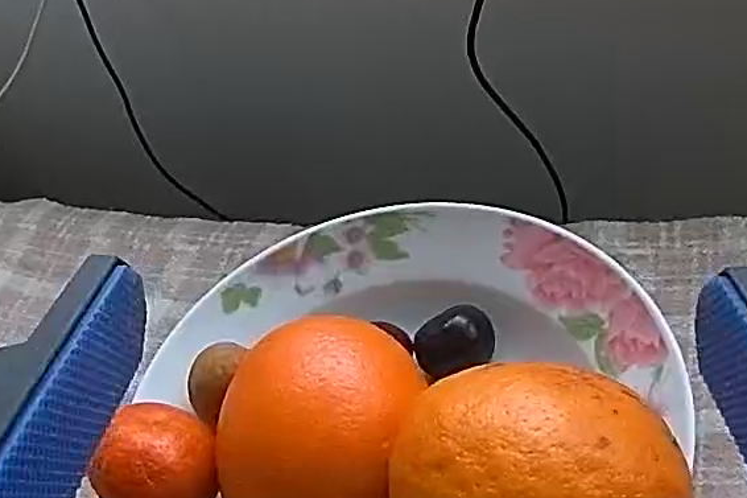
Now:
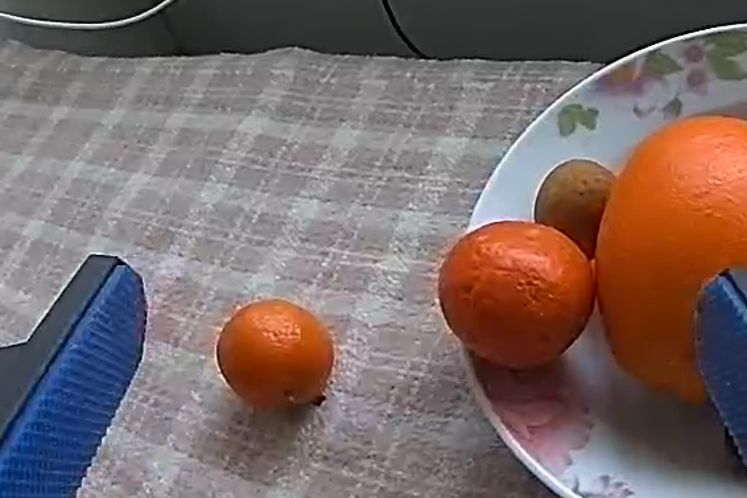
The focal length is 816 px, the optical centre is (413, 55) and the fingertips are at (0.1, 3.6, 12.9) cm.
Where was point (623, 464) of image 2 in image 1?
out of view
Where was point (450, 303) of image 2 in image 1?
[93, 474]
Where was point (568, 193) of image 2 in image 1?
[208, 376]
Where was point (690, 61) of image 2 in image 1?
[350, 242]
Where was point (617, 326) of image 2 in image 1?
out of view
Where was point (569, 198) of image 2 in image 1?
[209, 381]
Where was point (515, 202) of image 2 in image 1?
[169, 379]
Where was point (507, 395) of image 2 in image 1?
out of view
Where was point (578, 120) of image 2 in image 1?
[242, 299]
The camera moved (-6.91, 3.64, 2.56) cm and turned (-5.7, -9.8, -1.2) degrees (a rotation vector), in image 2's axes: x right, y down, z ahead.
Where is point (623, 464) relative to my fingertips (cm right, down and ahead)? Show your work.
In image 1: out of view, so can't triangulate
Depth ≈ 18.2 cm
Right of the camera ≈ 5.3 cm
Down from the camera ≈ 10.3 cm
Offset = (right, down, depth) − fingertips = (5.3, 10.3, 18.2) − (0.1, 3.6, 12.9) = (5.2, 6.7, 5.3) cm
Is that point where the fingertips would close? no
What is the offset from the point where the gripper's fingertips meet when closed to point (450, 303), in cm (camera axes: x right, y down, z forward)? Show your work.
In image 1: (93, 474)
Lens distortion: too large to triangulate
Depth ≈ 20.2 cm
Right of the camera ≈ 0.9 cm
Down from the camera ≈ 6.3 cm
Offset = (right, down, depth) − fingertips = (0.9, 6.3, 20.2) − (0.1, 3.6, 12.9) = (0.8, 2.7, 7.3) cm
Is that point where the fingertips would close? no
